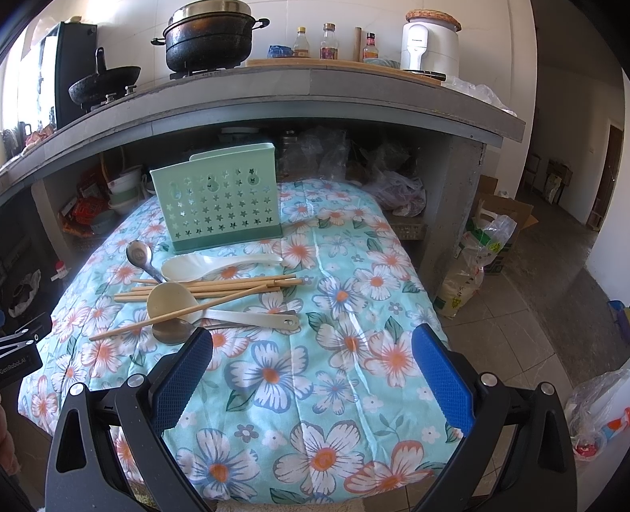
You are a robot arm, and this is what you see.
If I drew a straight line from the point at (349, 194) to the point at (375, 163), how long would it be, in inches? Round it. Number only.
12
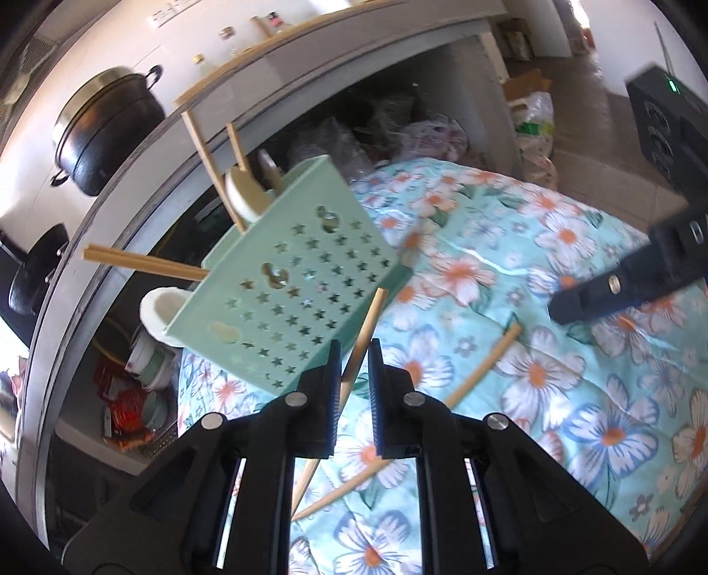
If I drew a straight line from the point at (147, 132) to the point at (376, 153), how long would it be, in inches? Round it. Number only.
23
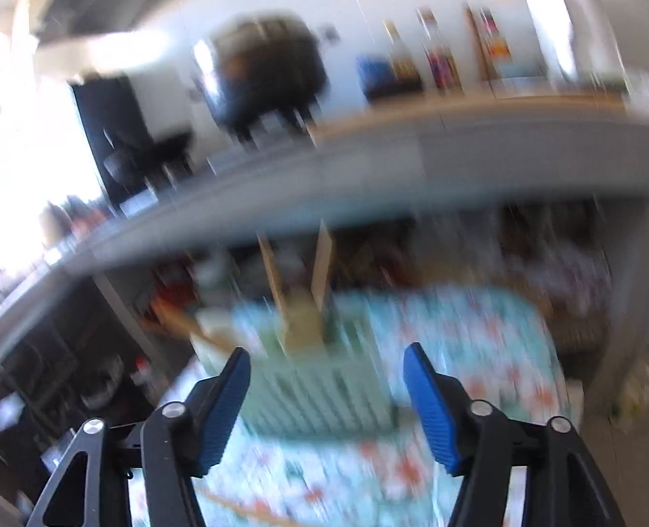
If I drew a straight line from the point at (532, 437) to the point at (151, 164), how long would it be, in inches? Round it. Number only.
34
